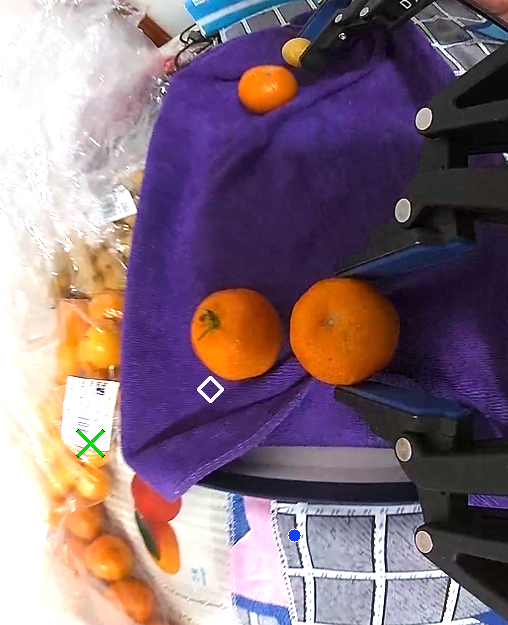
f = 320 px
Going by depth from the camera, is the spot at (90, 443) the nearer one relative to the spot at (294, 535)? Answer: no
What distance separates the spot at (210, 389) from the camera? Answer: 6.7 in
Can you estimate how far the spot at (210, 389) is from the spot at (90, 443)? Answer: 4.3 in
